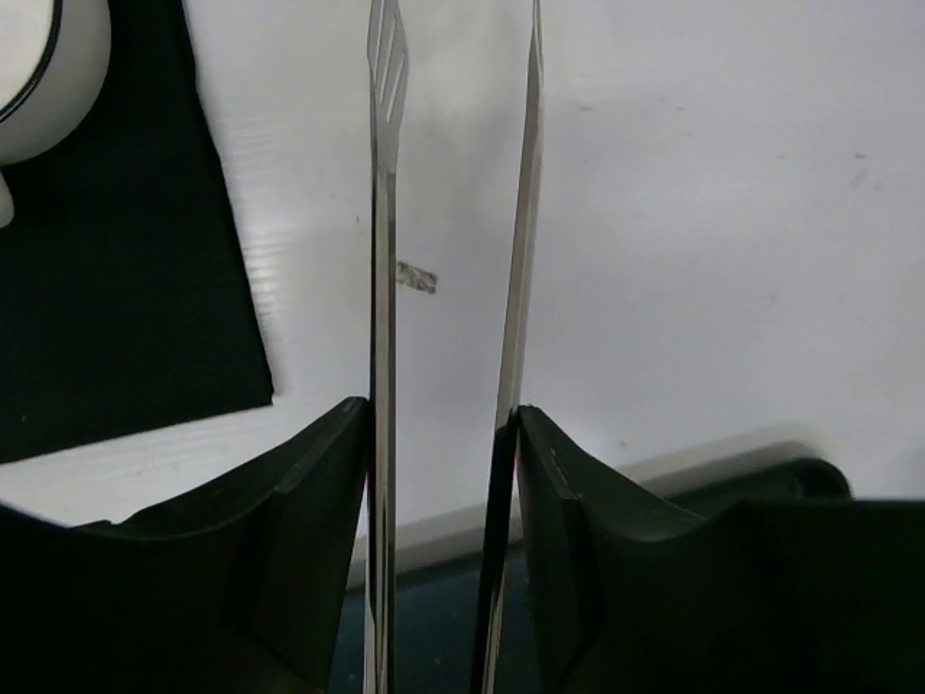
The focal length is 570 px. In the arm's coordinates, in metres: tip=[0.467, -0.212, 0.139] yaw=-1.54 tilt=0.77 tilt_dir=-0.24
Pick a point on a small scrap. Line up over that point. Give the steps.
Small scrap: pixel (416, 278)
Spot straight below the gripper: (385, 351)
Error right in the image ≈ 0.015 m
Error up in the image ≈ 0.034 m
Image right, in the arm's axes = (cos(yaw), sin(yaw)) = (cos(-1.54), sin(-1.54)) = (0.031, -1.000)
Image up, in the arm's axes = (-sin(yaw), cos(yaw)) = (1.000, 0.031)
Move = error right · image right + error up · image up = 0.015 · (0.031, -1.000) + 0.034 · (1.000, 0.031) = (0.034, -0.014) m
Goal = tip + move = (0.467, -0.212) + (0.034, -0.014) = (0.501, -0.226) m
Distance to move = √(0.034² + (-0.014)²) = 0.037 m
Lined up before moving (within 0.02 m)? 0.037 ≥ 0.02, so no
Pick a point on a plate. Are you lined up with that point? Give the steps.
Plate: pixel (44, 73)
Spot straight below the gripper: (385, 351)
Error right in the image ≈ -0.108 m
Error up in the image ≈ 0.095 m
Image right, in the arm's axes = (cos(yaw), sin(yaw)) = (cos(-1.54), sin(-1.54)) = (0.031, -1.000)
Image up, in the arm's axes = (-sin(yaw), cos(yaw)) = (1.000, 0.031)
Move = error right · image right + error up · image up = -0.108 · (0.031, -1.000) + 0.095 · (1.000, 0.031) = (0.092, 0.111) m
Goal = tip + move = (0.467, -0.212) + (0.092, 0.111) = (0.559, -0.101) m
Distance to move = √(0.092² + 0.111²) = 0.144 m
Lined up (within 0.02 m)? 0.144 ≥ 0.02, so no
